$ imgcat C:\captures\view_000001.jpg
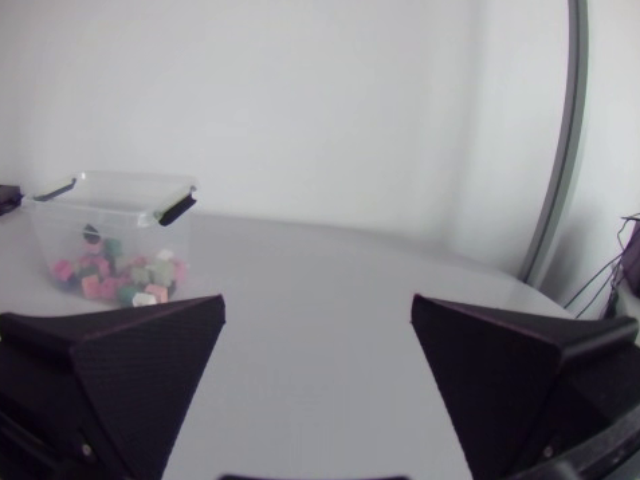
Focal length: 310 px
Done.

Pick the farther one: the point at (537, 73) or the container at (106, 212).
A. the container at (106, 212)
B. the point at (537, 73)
B.
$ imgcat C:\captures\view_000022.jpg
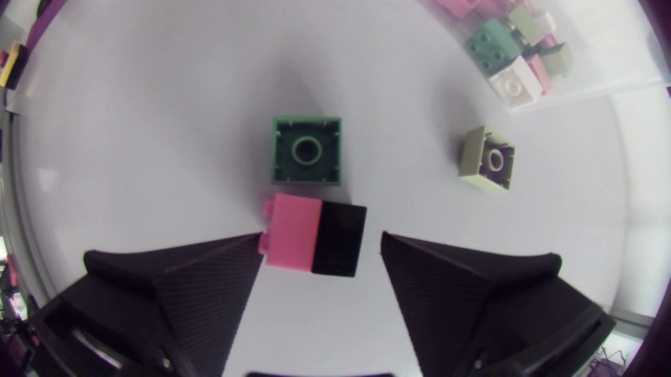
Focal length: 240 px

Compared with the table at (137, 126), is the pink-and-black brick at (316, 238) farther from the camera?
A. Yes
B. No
B.
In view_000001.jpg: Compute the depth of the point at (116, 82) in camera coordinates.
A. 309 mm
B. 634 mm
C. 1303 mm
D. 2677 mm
B.
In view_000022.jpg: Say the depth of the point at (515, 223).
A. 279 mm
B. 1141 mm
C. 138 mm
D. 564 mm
C.
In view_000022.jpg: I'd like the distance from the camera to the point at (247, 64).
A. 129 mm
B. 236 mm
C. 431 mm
A.
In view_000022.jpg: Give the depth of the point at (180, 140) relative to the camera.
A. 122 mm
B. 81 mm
A.
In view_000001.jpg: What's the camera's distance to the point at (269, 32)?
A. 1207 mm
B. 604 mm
B.
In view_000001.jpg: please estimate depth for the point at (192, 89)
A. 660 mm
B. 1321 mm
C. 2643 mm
A.
